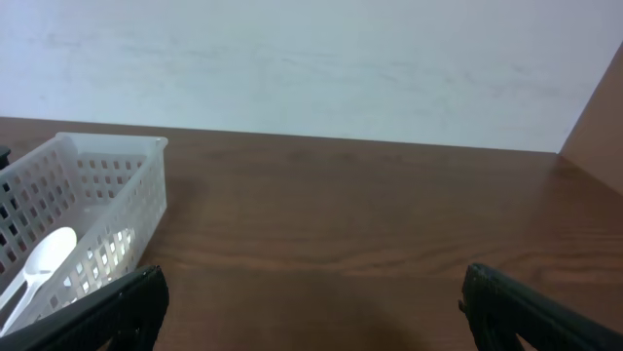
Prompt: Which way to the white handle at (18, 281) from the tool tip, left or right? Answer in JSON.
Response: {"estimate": "left"}

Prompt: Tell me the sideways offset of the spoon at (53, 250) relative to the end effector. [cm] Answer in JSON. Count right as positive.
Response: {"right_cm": -24.4}

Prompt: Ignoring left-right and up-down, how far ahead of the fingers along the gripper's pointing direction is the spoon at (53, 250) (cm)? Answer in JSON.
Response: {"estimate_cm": 16.7}

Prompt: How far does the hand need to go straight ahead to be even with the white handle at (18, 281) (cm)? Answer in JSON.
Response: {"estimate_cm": 13.3}

